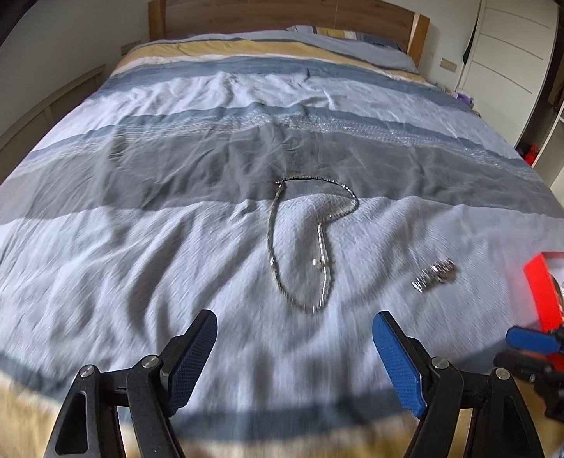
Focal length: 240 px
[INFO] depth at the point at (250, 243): 192 mm
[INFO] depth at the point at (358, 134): 354 mm
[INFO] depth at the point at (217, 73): 607 mm
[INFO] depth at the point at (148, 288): 157 mm
